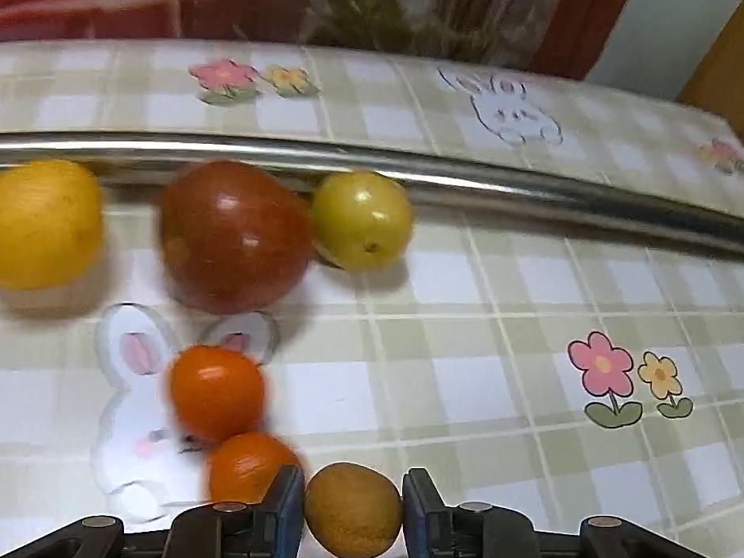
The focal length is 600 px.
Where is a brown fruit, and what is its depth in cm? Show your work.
Position in the image: (234, 234)
Edge pixels: (159, 244), (310, 227)
Apparent span = sqrt((310 - 159)^2 + (244 - 227)^2) = 152 px
Real span: about 5.9 cm
Depth = focal length * real span / apparent span = 600 * 5.9 / 152 = 23.3 cm
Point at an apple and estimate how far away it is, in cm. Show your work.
Position in the image: (362, 216)
Edge pixels: (362, 171), (362, 270)
Apparent span = 270 - 171 = 99 px
Real span: about 4.4 cm
Depth = focal length * real span / apparent span = 600 * 4.4 / 99 = 26.7 cm
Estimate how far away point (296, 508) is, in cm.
12.8
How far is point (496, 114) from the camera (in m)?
0.39
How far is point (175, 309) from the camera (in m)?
0.25
